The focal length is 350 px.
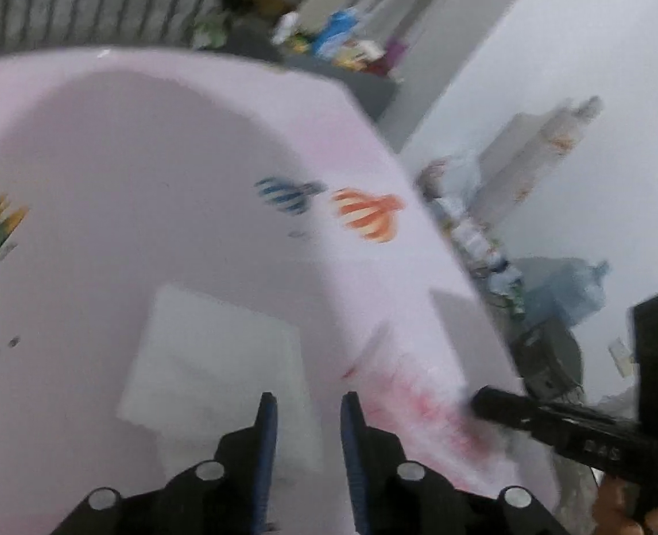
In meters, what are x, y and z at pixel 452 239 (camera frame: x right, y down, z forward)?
(0.487, -0.120, 1.340)

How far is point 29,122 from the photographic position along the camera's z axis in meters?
0.19

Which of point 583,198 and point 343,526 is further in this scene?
point 583,198

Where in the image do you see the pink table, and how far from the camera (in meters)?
[132, 193], 0.192 meters

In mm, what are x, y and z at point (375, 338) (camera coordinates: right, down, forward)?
(29, 43, 212)

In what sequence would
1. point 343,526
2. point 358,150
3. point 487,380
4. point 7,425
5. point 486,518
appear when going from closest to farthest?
point 486,518, point 7,425, point 343,526, point 487,380, point 358,150

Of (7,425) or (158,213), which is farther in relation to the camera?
(158,213)

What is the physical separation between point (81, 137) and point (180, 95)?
0.12 m

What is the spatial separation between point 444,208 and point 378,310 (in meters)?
1.32

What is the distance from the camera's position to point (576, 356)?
1.07 m

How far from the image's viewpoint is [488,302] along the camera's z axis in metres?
1.31

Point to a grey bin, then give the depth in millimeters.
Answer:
(339, 61), 979 millimeters

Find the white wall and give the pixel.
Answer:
(639, 212)

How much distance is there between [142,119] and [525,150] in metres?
1.57

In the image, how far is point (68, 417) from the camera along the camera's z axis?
102mm

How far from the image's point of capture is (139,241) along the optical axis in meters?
0.17

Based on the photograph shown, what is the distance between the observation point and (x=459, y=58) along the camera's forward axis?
3.644ft

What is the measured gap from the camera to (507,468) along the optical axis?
0.646 feet

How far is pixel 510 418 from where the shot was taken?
0.19m

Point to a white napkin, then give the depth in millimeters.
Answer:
[212, 371], 148 millimeters

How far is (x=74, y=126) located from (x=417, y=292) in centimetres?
29.8
